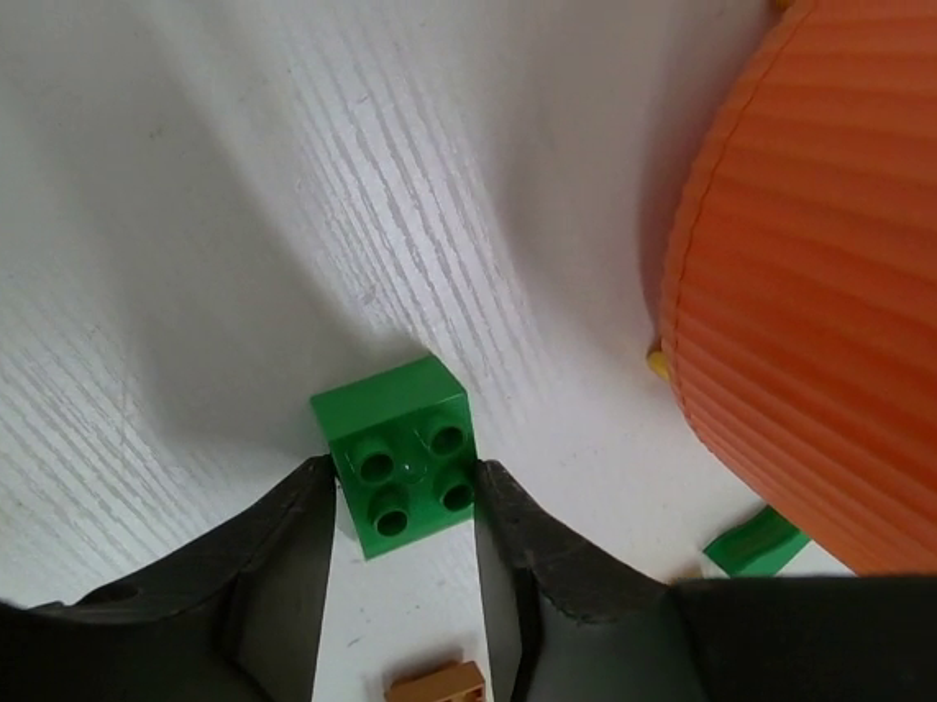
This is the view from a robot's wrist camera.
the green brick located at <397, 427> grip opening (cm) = 3.0
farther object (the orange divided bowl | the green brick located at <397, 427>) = green brick
